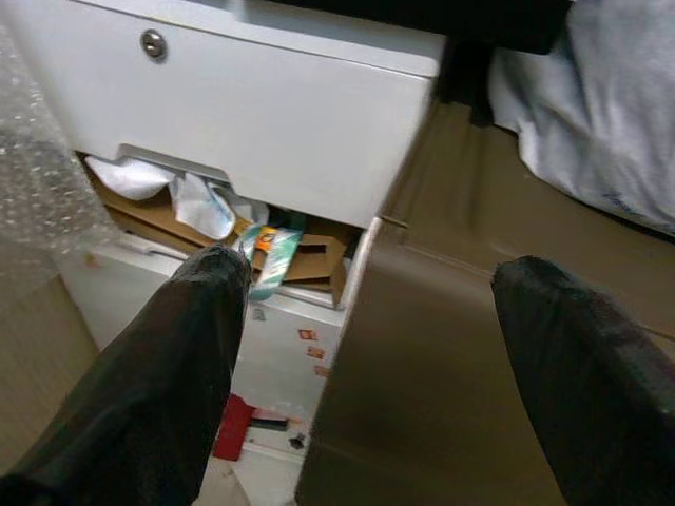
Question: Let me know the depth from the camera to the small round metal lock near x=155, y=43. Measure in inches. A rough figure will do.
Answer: 13 inches

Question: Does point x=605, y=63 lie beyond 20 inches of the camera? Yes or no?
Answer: no

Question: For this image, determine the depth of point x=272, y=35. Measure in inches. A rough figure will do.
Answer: 12 inches

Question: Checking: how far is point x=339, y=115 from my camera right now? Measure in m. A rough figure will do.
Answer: 0.33 metres

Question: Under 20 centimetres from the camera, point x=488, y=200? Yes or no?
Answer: no

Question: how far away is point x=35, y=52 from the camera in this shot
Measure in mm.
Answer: 358 millimetres

